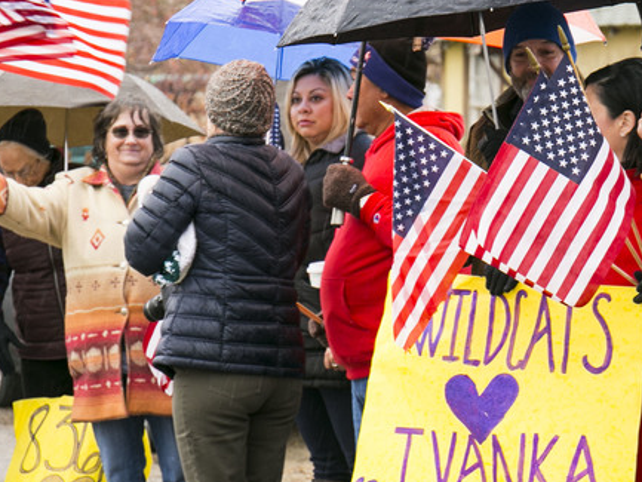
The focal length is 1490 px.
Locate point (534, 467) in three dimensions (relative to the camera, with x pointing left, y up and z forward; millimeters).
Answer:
(-555, -590, 3851)

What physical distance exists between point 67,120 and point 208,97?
2.74 metres

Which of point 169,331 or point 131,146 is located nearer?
point 169,331

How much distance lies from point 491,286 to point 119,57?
2515 mm

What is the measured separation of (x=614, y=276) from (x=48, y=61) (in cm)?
272

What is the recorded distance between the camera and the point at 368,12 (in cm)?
400

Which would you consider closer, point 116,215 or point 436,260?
point 436,260

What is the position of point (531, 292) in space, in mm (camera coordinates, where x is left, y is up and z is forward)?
(-565, -139, 3988)

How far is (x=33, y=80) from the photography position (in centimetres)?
747

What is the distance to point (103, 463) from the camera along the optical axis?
6162 millimetres

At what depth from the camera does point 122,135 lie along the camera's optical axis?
20.2 feet

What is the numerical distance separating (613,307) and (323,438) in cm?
210

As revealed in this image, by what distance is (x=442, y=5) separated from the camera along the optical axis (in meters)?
3.88

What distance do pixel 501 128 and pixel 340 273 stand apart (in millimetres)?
863

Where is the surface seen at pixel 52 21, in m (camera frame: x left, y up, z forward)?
(1.01, 0.83, 5.75)

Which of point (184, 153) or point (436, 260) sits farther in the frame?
point (184, 153)

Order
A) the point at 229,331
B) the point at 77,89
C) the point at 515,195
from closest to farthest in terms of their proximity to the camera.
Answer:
the point at 515,195 → the point at 229,331 → the point at 77,89

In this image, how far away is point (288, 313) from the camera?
4986 millimetres

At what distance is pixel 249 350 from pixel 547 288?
1345 mm

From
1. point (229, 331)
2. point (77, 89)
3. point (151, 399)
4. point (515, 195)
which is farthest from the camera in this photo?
point (77, 89)

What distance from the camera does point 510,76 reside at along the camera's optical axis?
4.60m

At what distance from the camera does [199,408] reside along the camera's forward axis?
189 inches

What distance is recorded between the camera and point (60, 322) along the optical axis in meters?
6.48
